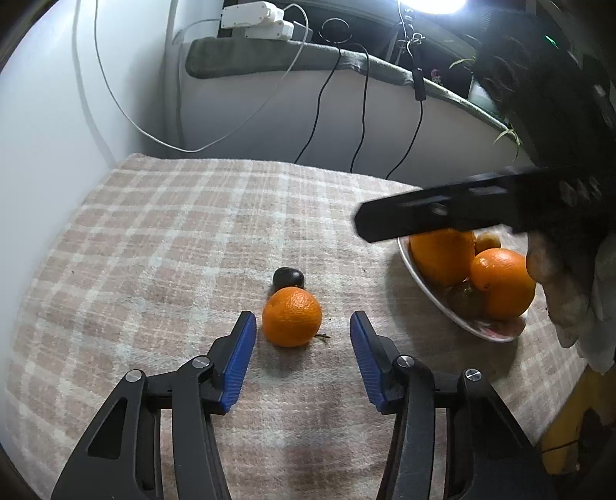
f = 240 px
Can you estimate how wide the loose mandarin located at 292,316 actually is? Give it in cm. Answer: 3.6
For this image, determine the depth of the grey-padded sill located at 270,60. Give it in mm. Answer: 307
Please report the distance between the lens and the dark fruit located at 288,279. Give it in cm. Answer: 16.2
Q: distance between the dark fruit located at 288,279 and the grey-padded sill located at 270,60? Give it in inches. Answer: 15.3
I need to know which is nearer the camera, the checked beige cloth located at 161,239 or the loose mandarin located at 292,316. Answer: loose mandarin
